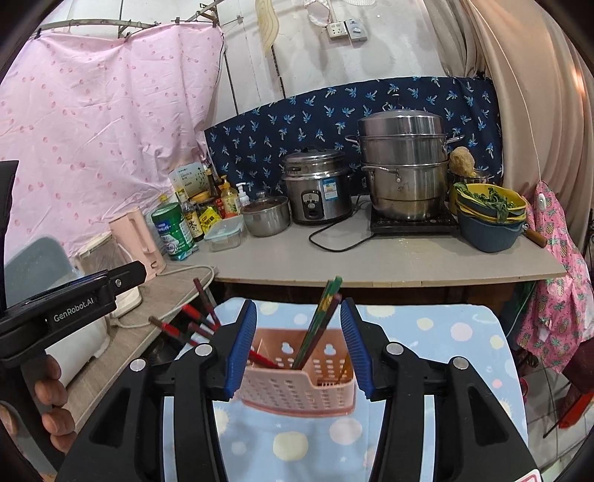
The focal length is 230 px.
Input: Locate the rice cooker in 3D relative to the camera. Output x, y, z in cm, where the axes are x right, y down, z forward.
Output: (5.9, -21.3, 75.6)
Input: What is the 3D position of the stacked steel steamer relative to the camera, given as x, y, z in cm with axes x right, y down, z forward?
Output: (28.5, -22.9, 53.9)
